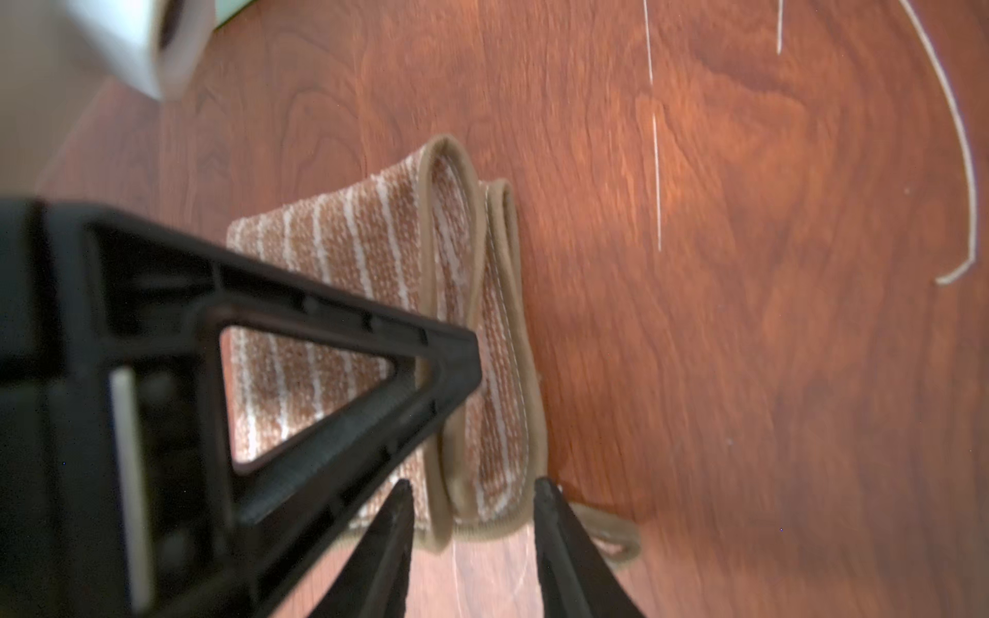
Q1. Please say distance from gripper finger tip until the square dishcloth at pixel (x=348, y=240).
A. 12 cm
B. 17 cm
A1. A

